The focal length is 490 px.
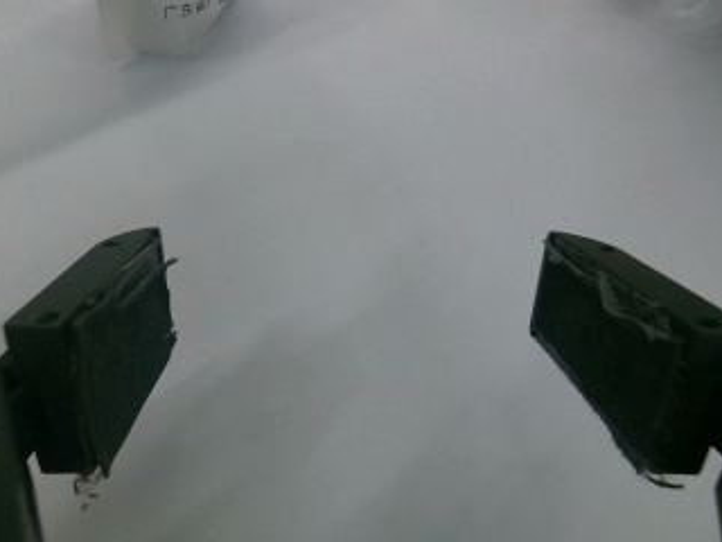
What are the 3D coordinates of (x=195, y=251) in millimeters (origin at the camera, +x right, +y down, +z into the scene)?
(-51, -6, 146)

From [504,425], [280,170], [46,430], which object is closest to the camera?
[46,430]

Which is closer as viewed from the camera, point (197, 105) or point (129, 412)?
point (129, 412)

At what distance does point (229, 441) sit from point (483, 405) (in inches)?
2.77

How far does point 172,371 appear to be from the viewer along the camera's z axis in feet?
0.42

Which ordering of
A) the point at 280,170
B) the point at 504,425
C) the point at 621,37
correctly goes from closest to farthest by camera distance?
the point at 504,425, the point at 280,170, the point at 621,37

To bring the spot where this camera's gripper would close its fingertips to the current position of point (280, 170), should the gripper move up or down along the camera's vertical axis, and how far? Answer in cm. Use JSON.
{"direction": "up", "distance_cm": 3.0}

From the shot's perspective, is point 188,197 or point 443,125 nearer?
point 188,197

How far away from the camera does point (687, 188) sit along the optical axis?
20.4cm

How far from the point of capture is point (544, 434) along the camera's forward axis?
0.458 ft

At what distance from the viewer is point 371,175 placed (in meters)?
0.17

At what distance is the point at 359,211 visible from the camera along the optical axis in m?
0.17

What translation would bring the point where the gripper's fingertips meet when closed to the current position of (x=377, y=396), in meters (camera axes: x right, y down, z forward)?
(0.009, 0.039, 0.027)

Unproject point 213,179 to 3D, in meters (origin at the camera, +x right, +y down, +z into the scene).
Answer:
(-0.050, -0.031, 0.161)

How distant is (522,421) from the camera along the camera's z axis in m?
0.14

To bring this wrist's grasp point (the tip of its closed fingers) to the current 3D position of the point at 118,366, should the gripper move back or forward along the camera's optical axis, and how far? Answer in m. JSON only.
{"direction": "back", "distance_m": 0.030}

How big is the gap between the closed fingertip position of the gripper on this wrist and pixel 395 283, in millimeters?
50

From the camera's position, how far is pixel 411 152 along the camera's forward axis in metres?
0.18

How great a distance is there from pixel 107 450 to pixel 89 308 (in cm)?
2.3

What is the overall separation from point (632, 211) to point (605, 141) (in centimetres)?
3.6

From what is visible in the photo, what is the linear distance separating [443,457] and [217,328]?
70mm

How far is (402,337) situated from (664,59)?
209 mm

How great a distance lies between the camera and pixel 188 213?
152 mm

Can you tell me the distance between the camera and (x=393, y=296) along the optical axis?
0.15 metres

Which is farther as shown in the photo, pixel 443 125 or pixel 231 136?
pixel 443 125

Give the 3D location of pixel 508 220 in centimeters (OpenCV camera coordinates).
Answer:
(5.1, -1.8, 17.7)
